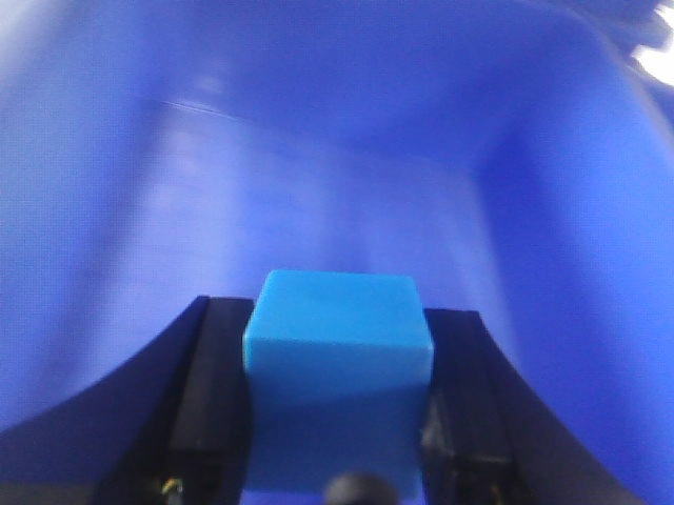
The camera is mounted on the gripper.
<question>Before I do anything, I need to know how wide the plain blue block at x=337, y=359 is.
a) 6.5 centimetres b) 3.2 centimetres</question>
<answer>b</answer>
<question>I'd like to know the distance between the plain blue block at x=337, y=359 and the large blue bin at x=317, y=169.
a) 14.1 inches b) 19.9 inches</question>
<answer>a</answer>
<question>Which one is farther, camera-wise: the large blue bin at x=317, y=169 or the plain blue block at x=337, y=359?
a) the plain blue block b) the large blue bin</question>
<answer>b</answer>
